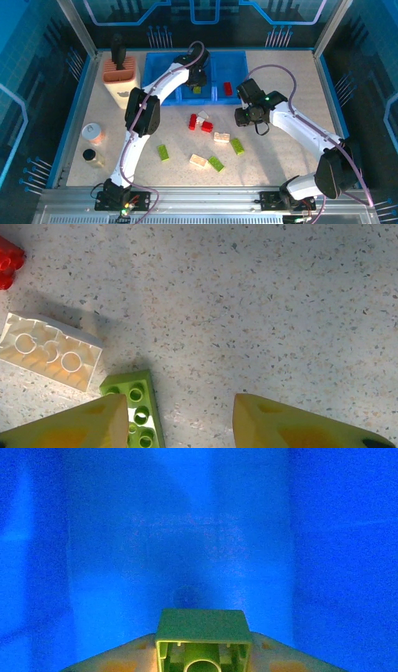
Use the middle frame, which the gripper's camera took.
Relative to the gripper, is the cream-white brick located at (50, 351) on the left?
Yep
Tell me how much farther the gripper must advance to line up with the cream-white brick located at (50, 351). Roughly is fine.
0.09 metres
